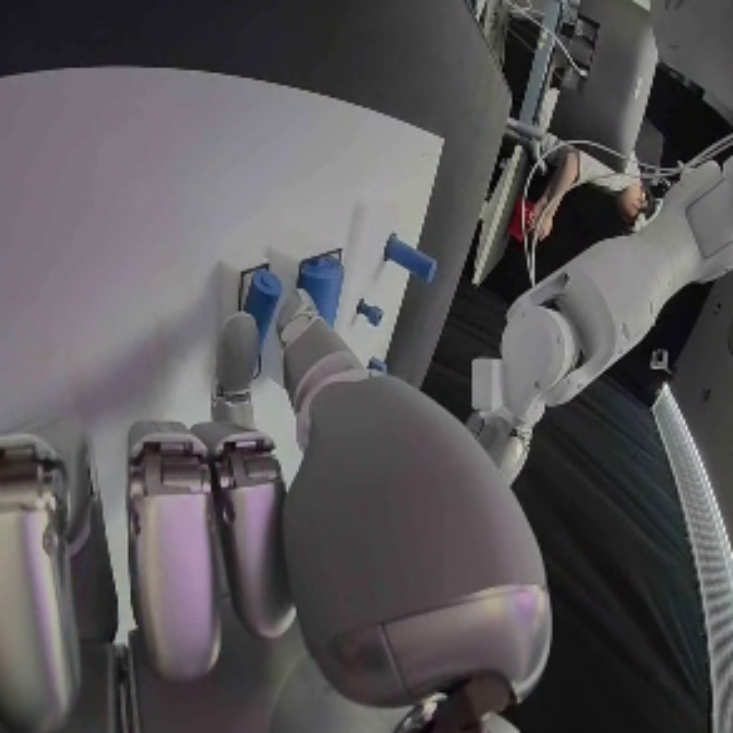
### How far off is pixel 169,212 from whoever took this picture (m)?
0.11 meters.

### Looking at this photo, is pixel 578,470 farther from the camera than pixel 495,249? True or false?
False.

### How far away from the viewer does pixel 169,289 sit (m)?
0.12 meters.

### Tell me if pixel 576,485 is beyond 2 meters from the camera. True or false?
False.

